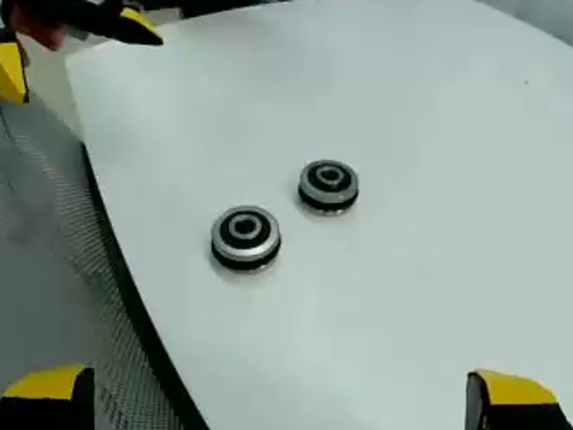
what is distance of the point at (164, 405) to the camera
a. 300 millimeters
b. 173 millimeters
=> b. 173 millimeters
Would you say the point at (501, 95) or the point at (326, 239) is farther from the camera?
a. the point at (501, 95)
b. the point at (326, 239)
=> a. the point at (501, 95)
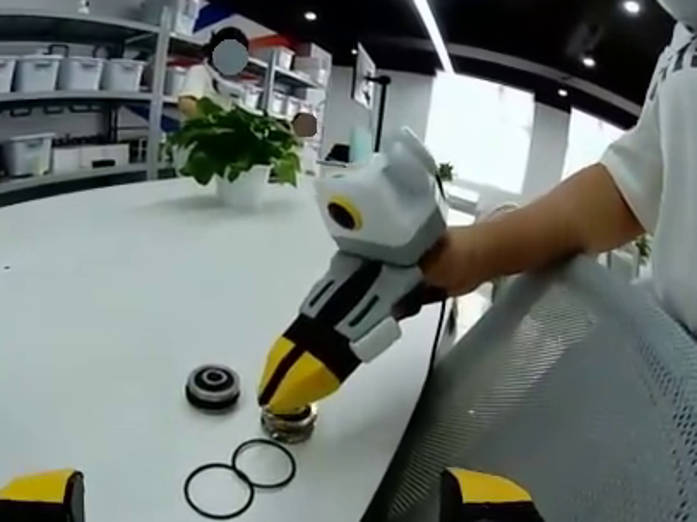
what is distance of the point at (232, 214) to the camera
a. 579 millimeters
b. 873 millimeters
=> b. 873 millimeters
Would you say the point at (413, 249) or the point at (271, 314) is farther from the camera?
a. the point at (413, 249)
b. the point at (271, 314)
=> b. the point at (271, 314)
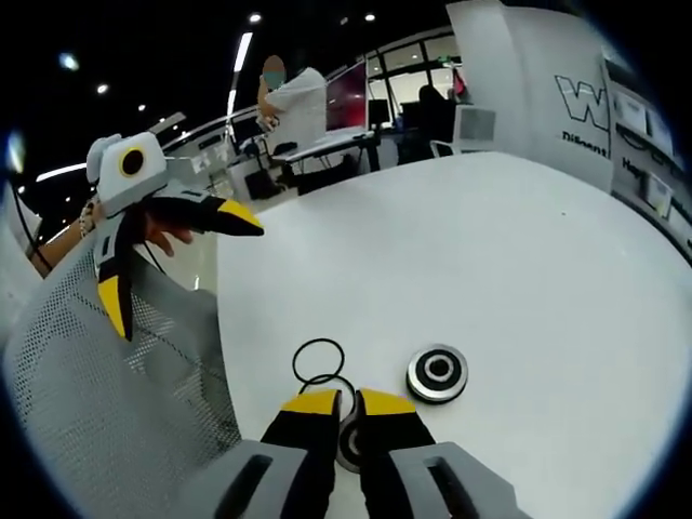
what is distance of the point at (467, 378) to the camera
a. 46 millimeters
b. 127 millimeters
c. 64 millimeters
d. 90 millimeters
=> b. 127 millimeters
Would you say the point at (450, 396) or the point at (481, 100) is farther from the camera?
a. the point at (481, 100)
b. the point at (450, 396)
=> a. the point at (481, 100)
